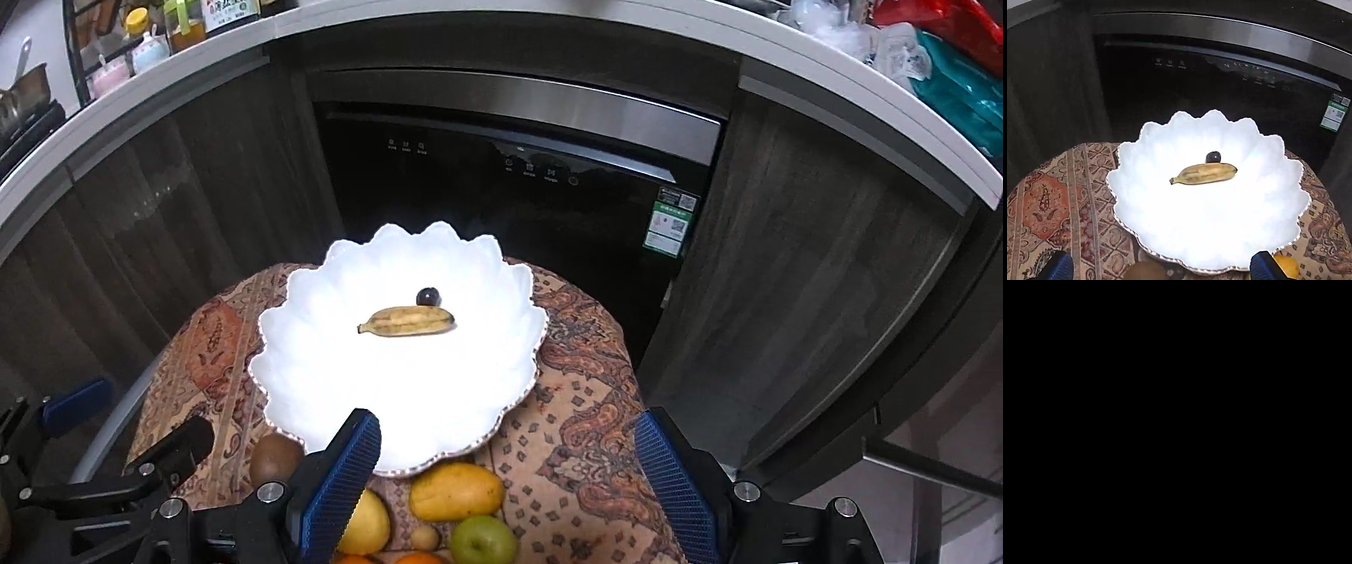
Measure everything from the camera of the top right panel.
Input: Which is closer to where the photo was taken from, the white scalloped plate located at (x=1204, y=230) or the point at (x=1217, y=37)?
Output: The white scalloped plate located at (x=1204, y=230) is nearer the lens.
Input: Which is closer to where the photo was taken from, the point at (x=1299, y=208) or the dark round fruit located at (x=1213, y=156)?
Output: The point at (x=1299, y=208) is nearer the lens.
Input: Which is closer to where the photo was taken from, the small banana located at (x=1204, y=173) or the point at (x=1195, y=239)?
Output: The point at (x=1195, y=239) is nearer the lens.
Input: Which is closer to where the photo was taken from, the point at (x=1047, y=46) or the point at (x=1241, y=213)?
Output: The point at (x=1241, y=213) is nearer the lens.
